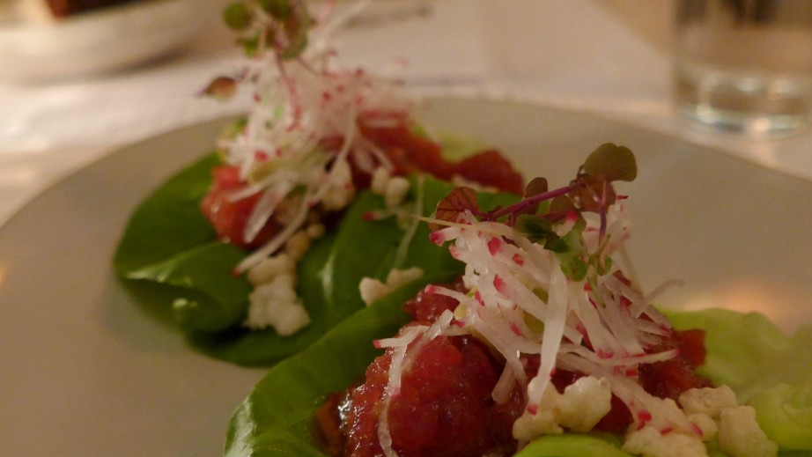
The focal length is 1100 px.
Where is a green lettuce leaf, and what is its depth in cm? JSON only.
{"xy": [219, 298], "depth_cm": 22.6}
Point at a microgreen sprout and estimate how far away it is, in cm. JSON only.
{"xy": [558, 209], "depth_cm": 16.7}
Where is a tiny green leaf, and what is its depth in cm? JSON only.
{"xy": [611, 163], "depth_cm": 16.4}
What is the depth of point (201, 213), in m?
0.257
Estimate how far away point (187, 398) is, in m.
0.205
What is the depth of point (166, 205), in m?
0.254
